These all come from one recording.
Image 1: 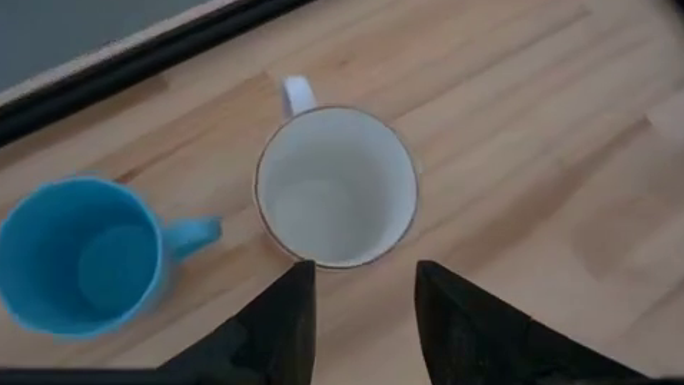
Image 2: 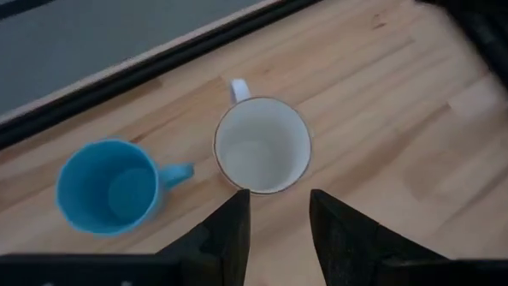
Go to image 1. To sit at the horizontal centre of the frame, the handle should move right.
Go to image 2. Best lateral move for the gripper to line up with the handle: left.
